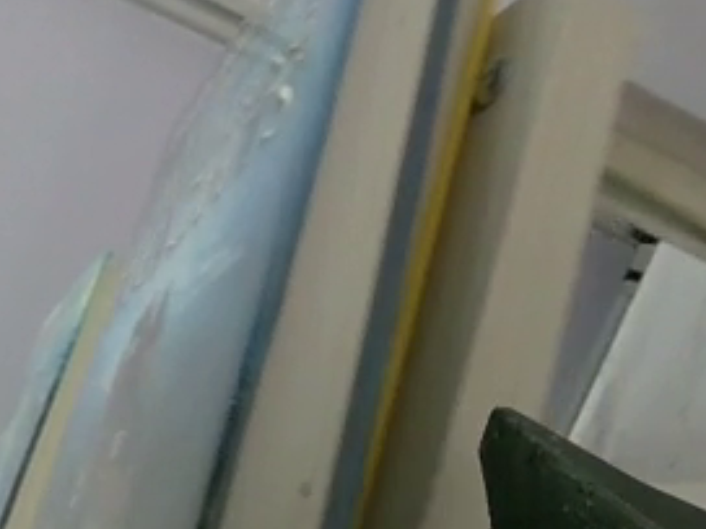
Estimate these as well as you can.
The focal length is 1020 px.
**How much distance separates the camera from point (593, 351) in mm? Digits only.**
776

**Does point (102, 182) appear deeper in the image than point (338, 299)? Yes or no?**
yes

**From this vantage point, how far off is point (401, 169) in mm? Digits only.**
169

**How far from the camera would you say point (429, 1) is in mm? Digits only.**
187

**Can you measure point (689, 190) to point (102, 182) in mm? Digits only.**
541

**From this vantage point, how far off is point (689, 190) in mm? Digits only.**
211

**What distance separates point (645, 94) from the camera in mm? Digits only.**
205

